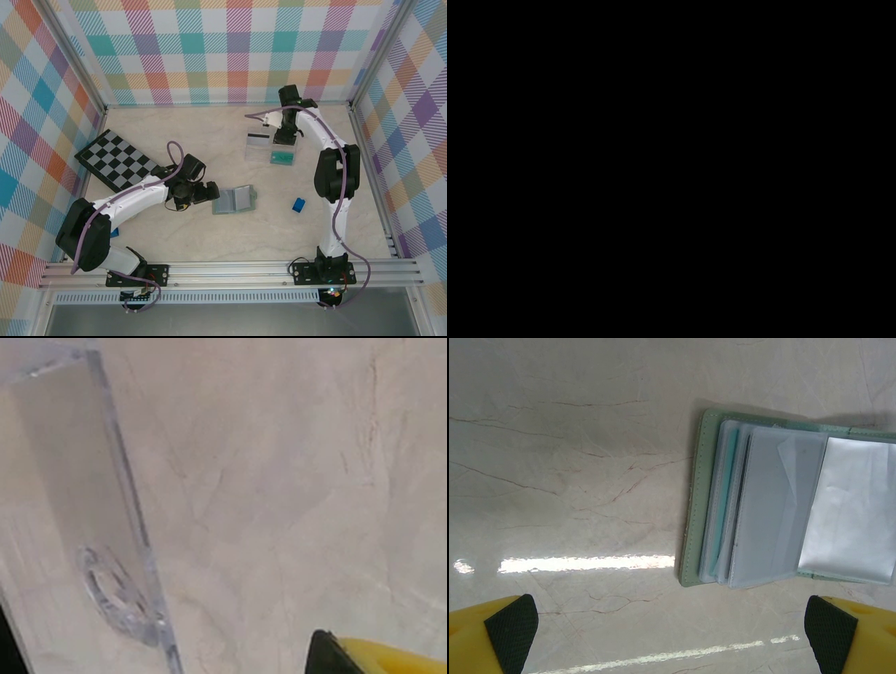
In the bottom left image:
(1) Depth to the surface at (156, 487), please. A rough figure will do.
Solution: Around 21cm.
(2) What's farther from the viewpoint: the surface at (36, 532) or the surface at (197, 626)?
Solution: The surface at (197, 626).
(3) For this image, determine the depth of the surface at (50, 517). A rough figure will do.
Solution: Around 19cm.
